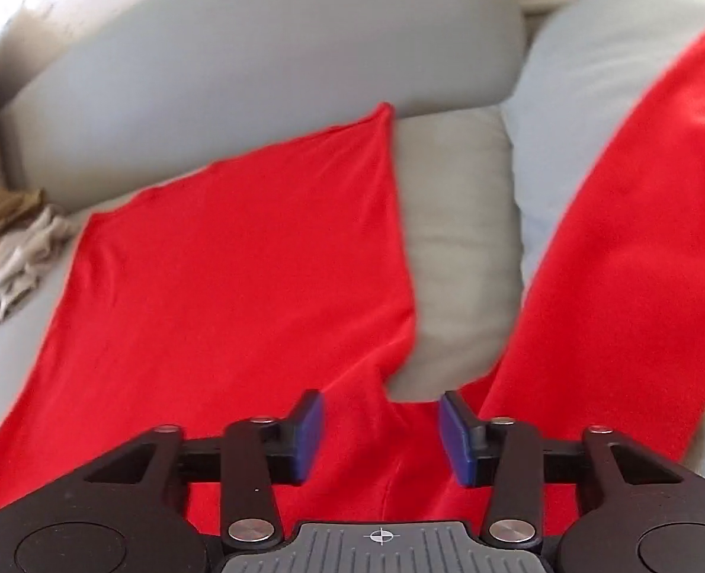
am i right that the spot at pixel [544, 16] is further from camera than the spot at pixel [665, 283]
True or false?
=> True.
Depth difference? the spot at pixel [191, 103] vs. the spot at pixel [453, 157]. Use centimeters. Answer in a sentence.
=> Seen from the camera, the spot at pixel [191, 103] lies further off than the spot at pixel [453, 157] by about 14.3 centimetres.
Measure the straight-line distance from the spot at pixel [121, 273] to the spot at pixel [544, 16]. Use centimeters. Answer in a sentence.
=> The distance from the spot at pixel [121, 273] to the spot at pixel [544, 16] is 51.7 centimetres.
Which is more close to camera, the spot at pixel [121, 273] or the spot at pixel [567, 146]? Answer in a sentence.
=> Of the spot at pixel [121, 273] and the spot at pixel [567, 146], the shallower in depth is the spot at pixel [567, 146].
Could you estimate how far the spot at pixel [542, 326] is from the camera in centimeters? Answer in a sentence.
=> The spot at pixel [542, 326] has a depth from the camera of 17.7 centimetres.
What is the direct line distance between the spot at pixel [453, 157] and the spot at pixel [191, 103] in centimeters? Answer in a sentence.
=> Measured point to point, the spot at pixel [453, 157] and the spot at pixel [191, 103] are 33.8 centimetres apart.
